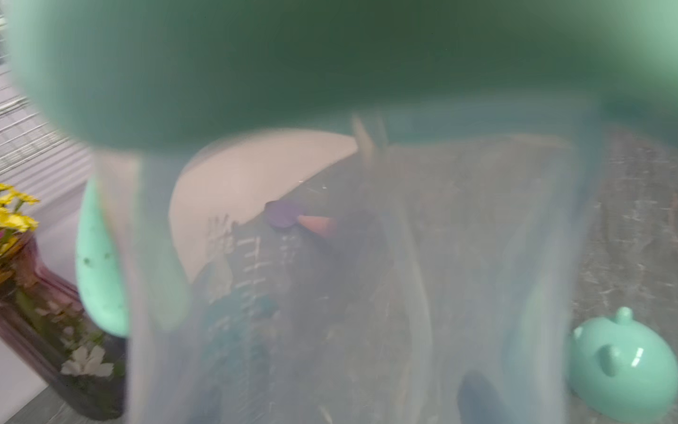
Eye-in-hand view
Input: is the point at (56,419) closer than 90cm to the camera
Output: yep
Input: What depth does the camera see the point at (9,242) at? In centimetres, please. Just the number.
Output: 27.6
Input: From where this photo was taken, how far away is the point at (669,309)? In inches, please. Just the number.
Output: 11.4
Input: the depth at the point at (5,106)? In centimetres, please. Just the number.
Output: 39.5
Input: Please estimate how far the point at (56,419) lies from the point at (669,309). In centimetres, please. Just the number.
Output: 68.2
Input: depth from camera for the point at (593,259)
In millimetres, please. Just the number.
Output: 347
